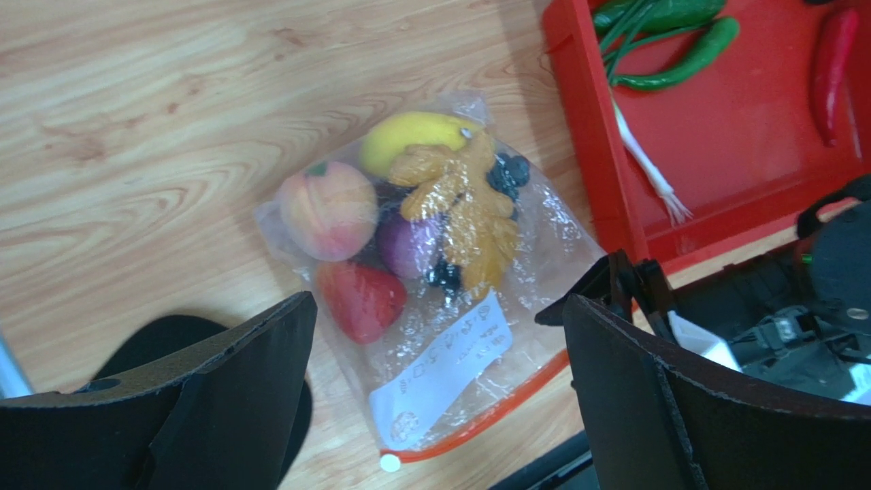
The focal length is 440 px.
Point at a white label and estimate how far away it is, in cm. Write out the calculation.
Location: (409, 402)
Edge pixels: (378, 431), (506, 321)
Size in pixels = √((506 - 378)² + (431 - 321)²) = 169 px
Physical size ≈ 13.2 cm
Distance from the camera = focal length · physical size / size in pixels = 440 · 13.2 / 169 = 34.4 cm
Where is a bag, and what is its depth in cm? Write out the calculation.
Location: (424, 230)
Edge pixels: (362, 139), (519, 404)
Size in pixels = √((519 - 362)² + (404 - 139)²) = 308 px
Physical size ≈ 24.6 cm
Distance from the camera = focal length · physical size / size in pixels = 440 · 24.6 / 308 = 35.1 cm
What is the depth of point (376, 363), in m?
0.32
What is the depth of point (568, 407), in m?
0.46
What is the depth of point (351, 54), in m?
0.39
